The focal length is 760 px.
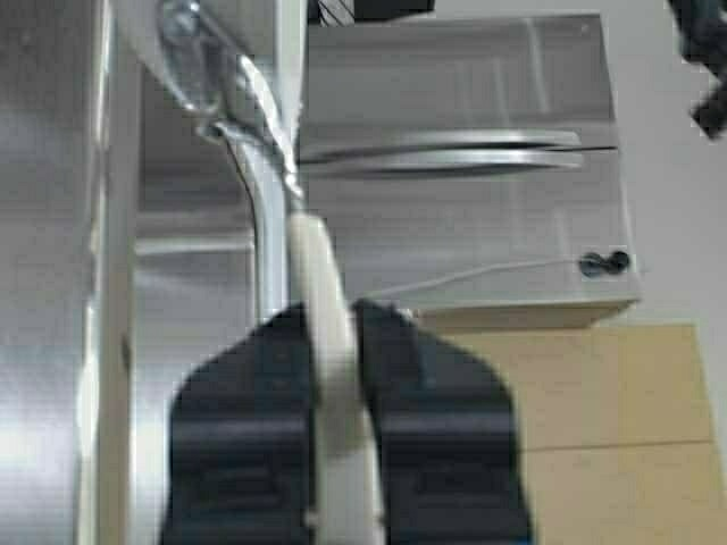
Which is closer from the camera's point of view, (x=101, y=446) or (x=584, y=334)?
(x=101, y=446)

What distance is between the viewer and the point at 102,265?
0.322 m

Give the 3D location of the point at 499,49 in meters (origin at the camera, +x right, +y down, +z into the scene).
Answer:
(0.274, -0.504, 1.540)

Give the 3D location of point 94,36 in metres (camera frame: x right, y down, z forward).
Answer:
(-0.125, -0.120, 0.348)

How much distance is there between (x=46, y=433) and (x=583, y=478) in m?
1.324

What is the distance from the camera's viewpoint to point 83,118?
339 millimetres

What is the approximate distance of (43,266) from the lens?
0.321 meters

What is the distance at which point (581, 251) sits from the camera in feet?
4.729

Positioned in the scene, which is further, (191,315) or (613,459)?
(613,459)

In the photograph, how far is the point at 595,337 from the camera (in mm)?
1553

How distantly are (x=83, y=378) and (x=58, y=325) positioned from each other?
2.6cm

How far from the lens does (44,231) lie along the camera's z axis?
325 millimetres

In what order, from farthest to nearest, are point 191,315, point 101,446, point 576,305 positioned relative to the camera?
1. point 576,305
2. point 191,315
3. point 101,446

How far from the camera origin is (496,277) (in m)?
1.446

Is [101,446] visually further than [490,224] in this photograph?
No

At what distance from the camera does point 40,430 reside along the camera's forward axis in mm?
303

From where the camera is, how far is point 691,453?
57.23 inches

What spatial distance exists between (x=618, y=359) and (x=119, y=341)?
4.487ft

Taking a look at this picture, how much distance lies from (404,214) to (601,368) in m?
0.507

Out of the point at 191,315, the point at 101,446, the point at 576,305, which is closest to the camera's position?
the point at 101,446

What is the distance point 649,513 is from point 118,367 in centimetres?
134.0

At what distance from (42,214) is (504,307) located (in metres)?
1.189

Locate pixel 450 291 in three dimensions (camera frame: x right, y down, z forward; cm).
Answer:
(16.4, -0.9, 145.2)
